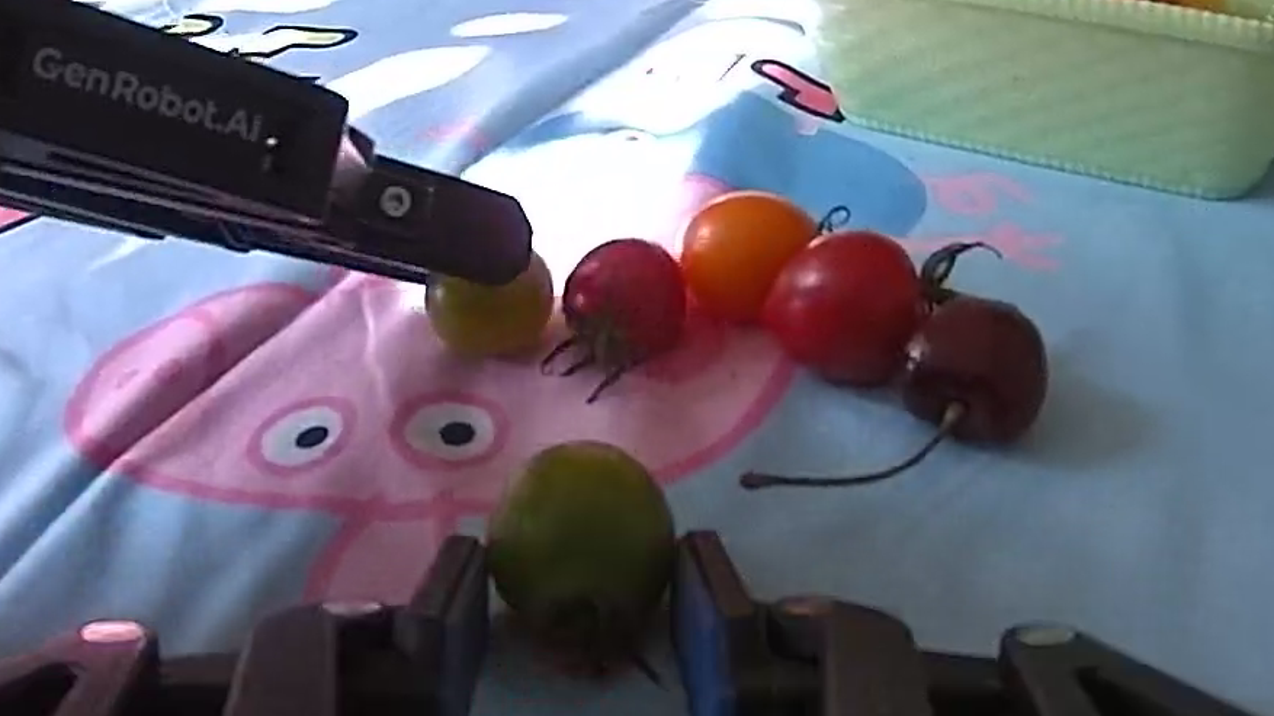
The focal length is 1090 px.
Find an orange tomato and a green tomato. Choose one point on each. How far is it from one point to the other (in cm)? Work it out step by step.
Orange tomato: pixel (741, 243), depth ≈ 21.6 cm
Green tomato: pixel (483, 321), depth ≈ 21.5 cm
Gap across the image ≈ 5.4 cm
Depth gap = 21.6 - 21.5 = 0.1 cm
Straight-line distance = √(gap across the image² + depth gap²) = √(5.4² + 0.1²) = 5.4 cm
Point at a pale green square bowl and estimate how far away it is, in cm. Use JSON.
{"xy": [1136, 92], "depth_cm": 24.0}
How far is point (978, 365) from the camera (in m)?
0.177
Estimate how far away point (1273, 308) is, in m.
0.204
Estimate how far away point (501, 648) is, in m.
0.148
